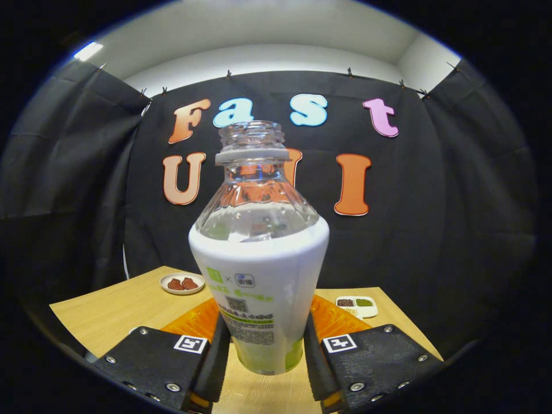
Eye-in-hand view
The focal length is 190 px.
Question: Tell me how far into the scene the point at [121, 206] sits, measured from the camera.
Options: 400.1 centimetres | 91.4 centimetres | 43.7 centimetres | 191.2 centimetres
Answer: 91.4 centimetres

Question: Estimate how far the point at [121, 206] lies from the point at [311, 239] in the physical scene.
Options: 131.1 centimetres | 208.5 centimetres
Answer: 131.1 centimetres

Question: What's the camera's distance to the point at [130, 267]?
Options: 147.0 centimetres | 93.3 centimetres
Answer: 93.3 centimetres

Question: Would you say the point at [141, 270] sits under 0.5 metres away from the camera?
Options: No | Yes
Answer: No

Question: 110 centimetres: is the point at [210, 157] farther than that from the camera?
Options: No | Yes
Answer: No

